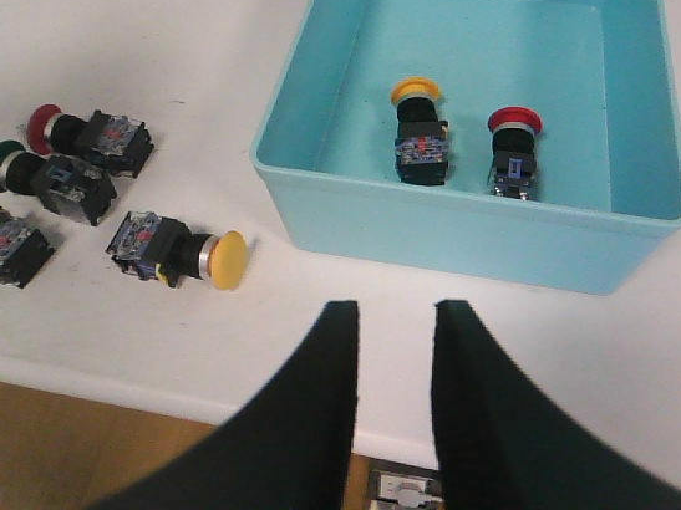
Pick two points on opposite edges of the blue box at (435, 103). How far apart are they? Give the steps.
Actual span ≈ 23.7 cm
Endpoints: (272, 103), (675, 103)
Span in the image = 675 − 272 = 403 px
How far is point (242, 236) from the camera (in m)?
0.40
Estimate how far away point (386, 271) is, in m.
0.41
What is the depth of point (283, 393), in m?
0.08
